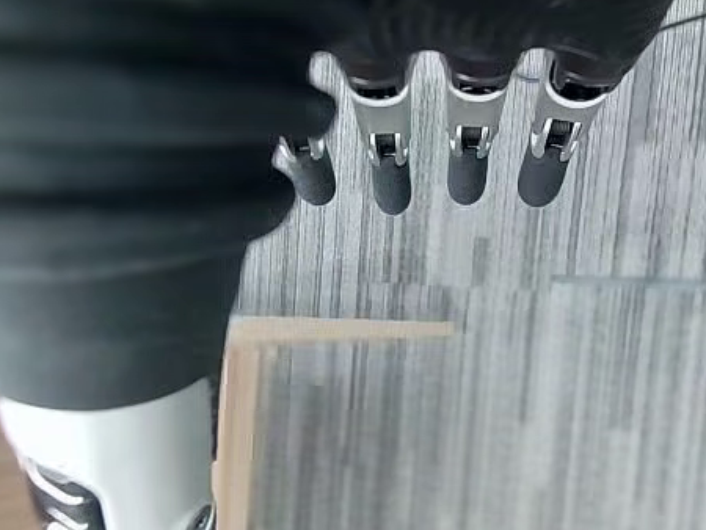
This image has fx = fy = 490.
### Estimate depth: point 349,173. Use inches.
approximately 32.2 inches

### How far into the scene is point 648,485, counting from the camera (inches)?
approximately 21.3 inches

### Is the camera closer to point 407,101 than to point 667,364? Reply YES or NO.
YES

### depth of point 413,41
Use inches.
approximately 3.2 inches

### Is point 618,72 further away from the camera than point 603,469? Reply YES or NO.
NO

